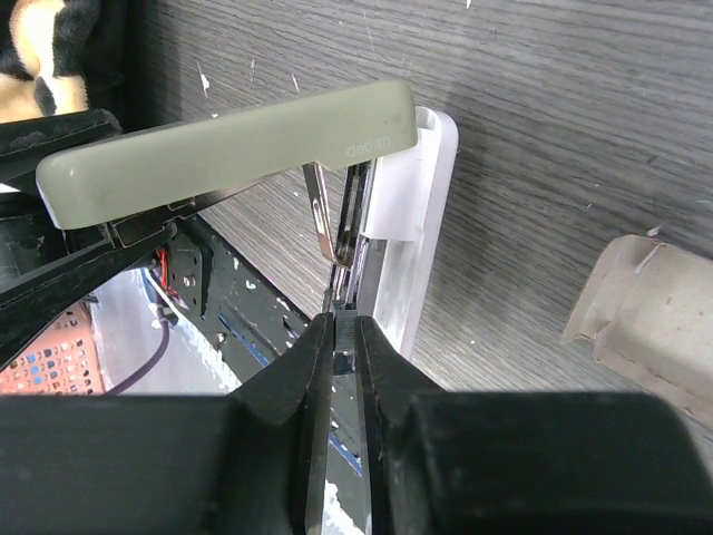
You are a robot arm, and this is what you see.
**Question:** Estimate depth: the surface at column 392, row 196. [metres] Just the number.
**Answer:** 0.141

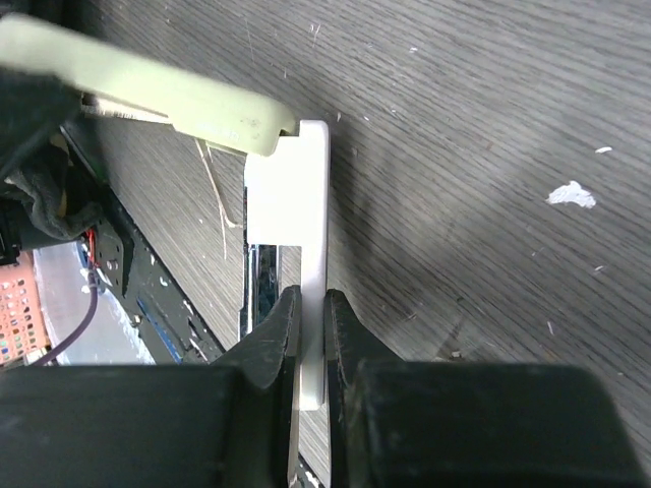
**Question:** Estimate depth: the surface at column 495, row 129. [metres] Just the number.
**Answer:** 0.111

